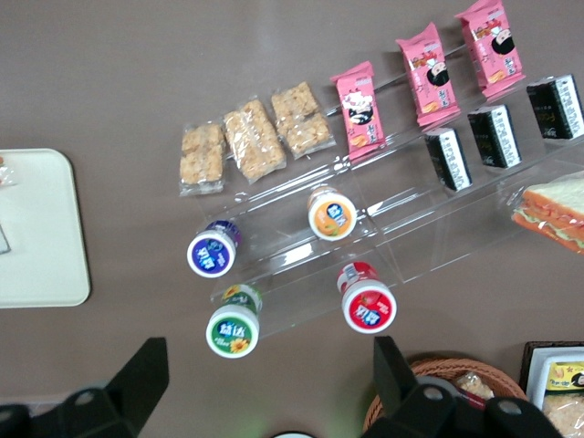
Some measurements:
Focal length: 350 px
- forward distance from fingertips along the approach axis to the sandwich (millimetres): 234
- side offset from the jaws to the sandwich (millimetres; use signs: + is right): 287
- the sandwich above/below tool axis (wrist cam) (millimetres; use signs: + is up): 34
